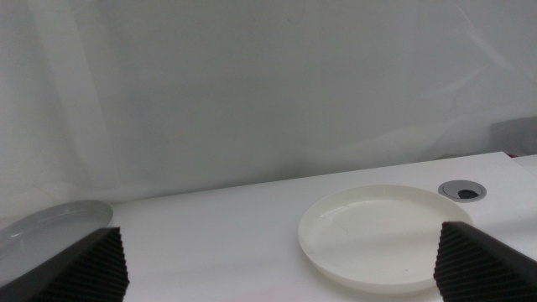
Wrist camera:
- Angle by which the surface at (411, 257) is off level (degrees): 1
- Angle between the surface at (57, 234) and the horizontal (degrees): 2
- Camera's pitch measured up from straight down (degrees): 69
